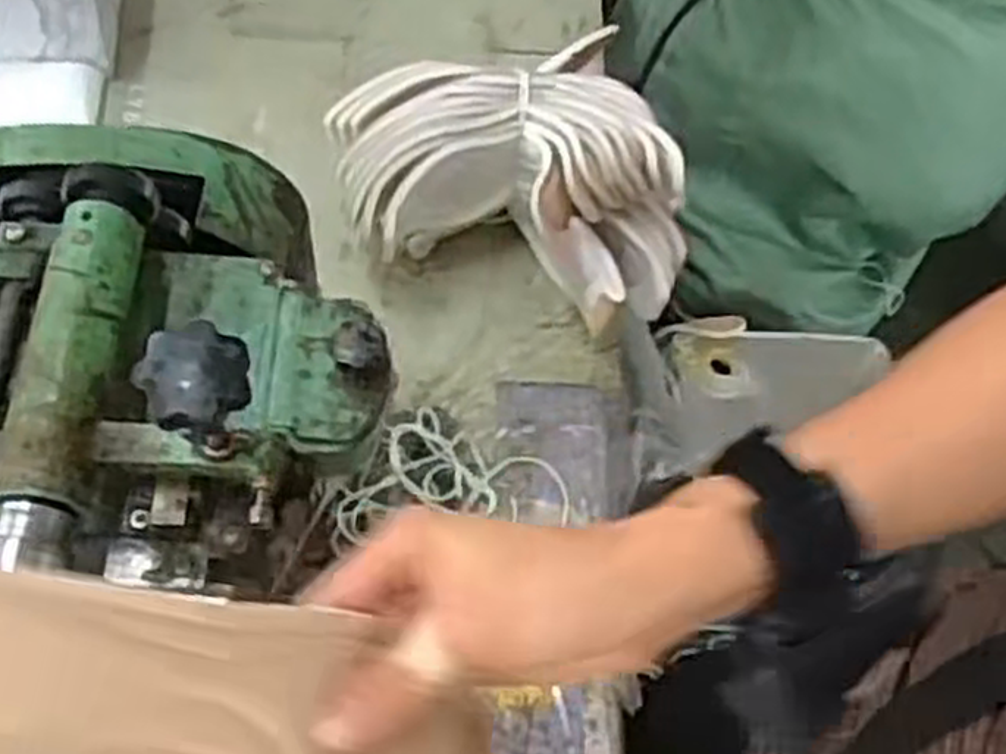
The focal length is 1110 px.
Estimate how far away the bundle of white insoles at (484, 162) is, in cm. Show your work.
Edges: (337, 176), (685, 176)
Physical span ≈ 23.0 cm
Span in pixels = 685 - 337 = 348 px
Distance from the camera = focal length · physical span / span in pixels = 1110 · 23.0 / 348 = 73.4 cm
